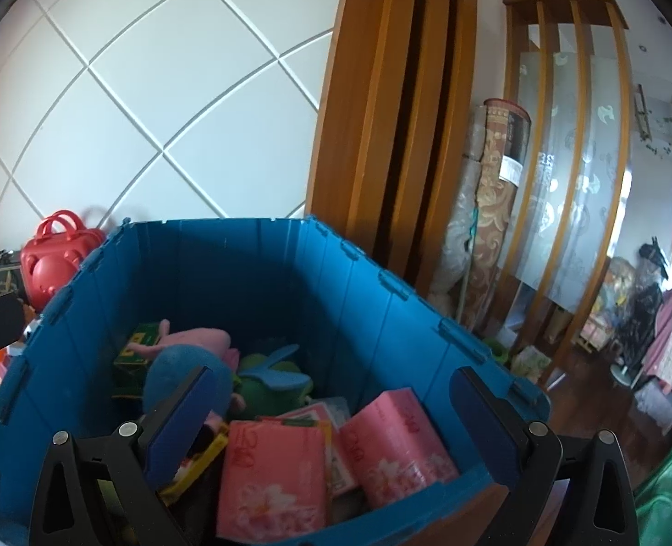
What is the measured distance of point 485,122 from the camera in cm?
86.0

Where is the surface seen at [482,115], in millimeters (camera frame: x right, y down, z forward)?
(558, -607, 851)

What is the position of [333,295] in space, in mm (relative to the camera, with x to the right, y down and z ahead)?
(-3, 37, 461)

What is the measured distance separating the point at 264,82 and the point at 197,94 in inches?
7.51

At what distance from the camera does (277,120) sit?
71.8cm

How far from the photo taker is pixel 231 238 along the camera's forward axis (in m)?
0.553

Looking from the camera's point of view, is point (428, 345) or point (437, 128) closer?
point (428, 345)

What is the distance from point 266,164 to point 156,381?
0.682 m

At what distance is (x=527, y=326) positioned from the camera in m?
1.035

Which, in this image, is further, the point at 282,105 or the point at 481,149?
the point at 481,149

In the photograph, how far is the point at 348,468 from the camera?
24.1 cm

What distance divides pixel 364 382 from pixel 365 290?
0.127m

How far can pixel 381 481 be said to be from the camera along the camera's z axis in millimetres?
215

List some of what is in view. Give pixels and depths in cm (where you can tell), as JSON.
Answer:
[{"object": "blue plastic crate", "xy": [246, 257], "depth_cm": 57.9}, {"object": "red bear case", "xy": [54, 261]}]

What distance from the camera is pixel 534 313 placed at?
996mm

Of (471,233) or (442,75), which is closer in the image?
(442,75)

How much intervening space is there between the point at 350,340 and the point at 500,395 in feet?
0.812

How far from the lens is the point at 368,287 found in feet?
1.231
